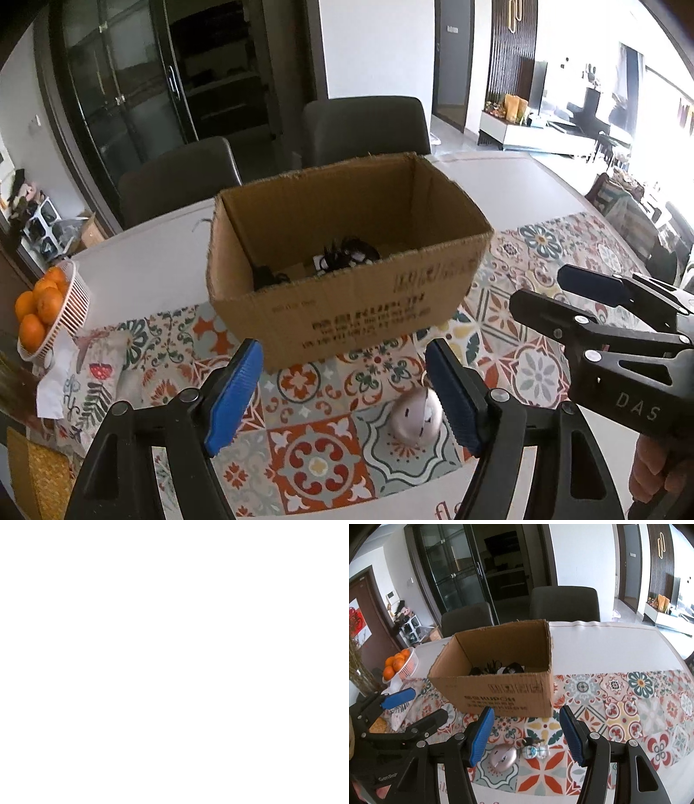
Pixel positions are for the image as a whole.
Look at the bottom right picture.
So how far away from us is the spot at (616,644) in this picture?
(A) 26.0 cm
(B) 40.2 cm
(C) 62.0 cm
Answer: B
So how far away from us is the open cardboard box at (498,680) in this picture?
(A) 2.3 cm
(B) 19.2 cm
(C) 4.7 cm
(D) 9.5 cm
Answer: B
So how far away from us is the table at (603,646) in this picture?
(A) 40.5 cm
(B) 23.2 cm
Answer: A
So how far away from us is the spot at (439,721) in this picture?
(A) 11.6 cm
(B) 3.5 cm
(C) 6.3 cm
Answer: A
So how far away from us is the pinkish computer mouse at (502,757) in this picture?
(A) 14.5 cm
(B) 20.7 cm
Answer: B
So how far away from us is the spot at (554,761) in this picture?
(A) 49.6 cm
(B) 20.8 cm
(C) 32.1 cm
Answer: B
